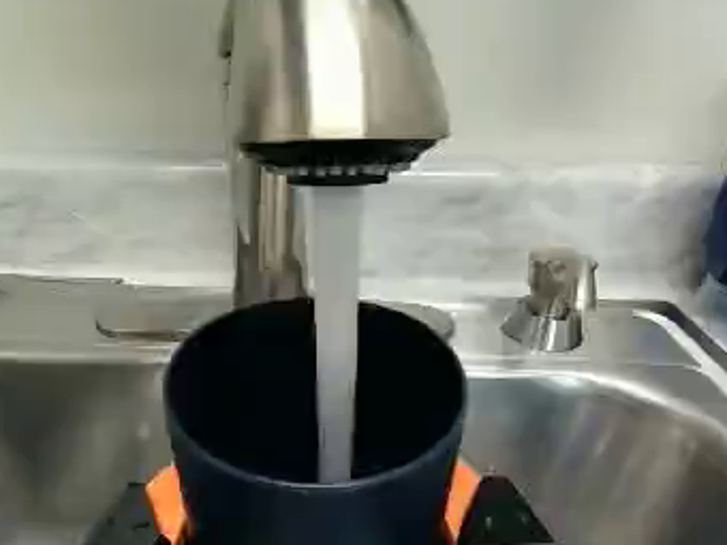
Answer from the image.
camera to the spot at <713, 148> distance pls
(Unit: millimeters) 444 millimeters
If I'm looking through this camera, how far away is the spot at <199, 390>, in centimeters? 12.2 centimeters
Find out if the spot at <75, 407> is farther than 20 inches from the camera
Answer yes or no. no
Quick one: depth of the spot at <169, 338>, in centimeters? 34.2 centimeters
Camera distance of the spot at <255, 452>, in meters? 0.142 meters
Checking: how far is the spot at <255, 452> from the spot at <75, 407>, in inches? 10.2 inches
